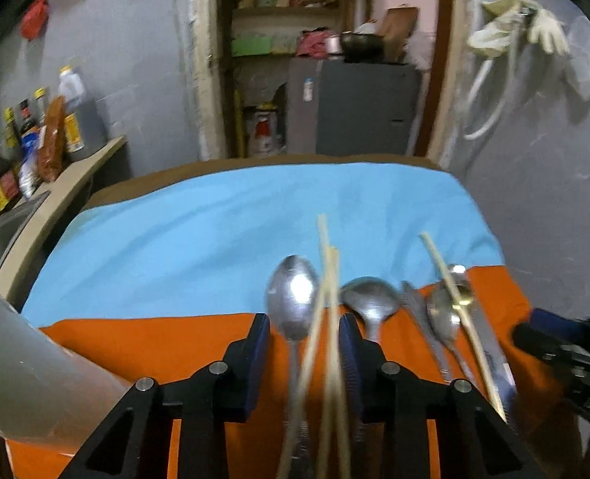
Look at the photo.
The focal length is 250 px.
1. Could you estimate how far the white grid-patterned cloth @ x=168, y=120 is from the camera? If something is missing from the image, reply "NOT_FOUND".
NOT_FOUND
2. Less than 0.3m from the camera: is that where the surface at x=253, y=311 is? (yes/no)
Yes
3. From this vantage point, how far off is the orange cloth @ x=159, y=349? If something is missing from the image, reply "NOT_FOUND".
0.127m
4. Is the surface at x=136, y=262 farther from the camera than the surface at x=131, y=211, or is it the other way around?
The surface at x=131, y=211
